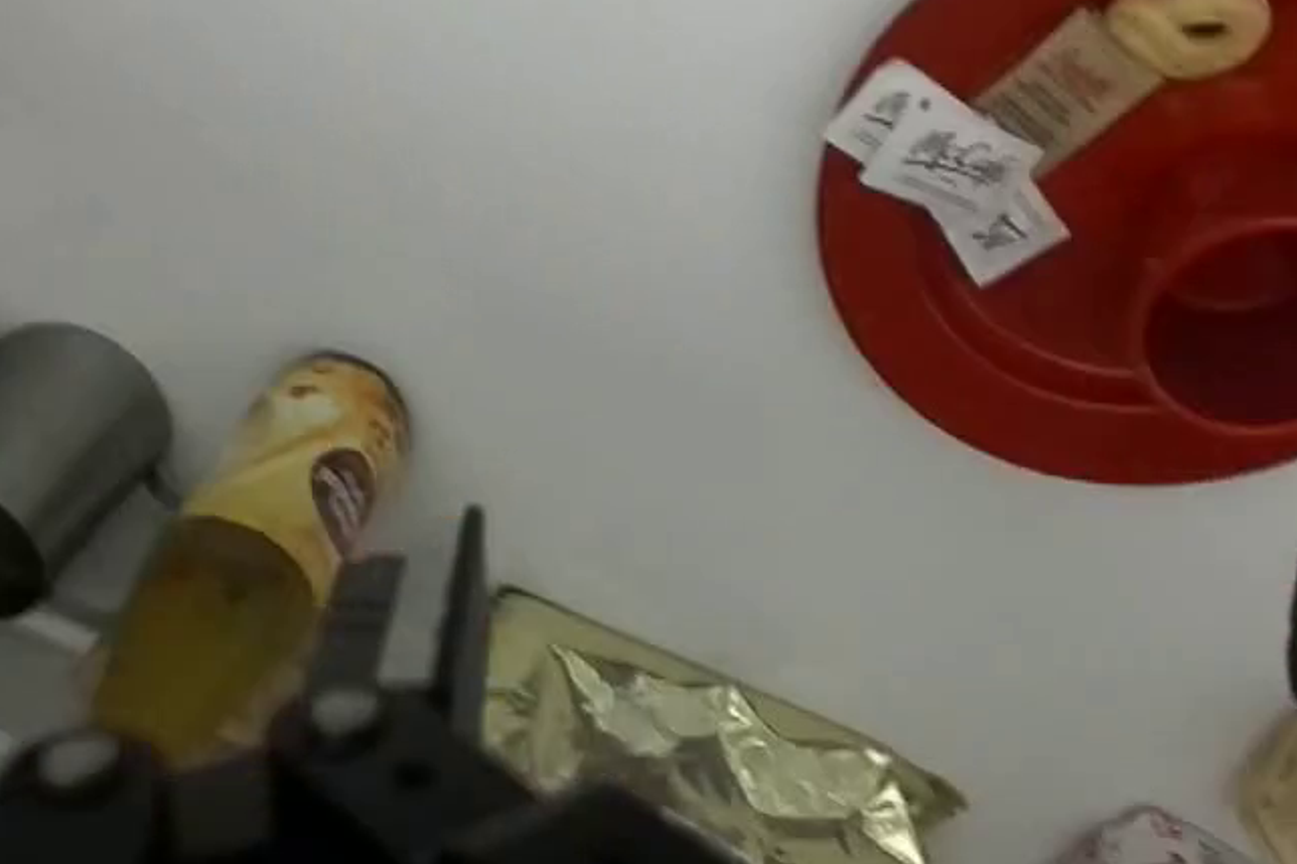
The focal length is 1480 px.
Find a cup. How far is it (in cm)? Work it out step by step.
Position in the image: (1259, 369)
Edges: (1274, 216), (1274, 434)
Apparent size = 434 - 216 = 218 px
True size ~ 8.5 cm
Distance = focal length * true size / apparent size = 1480 * 8.5 / 218 = 57.7 cm
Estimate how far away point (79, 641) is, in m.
0.85
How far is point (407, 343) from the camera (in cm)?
71.6
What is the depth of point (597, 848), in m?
0.09
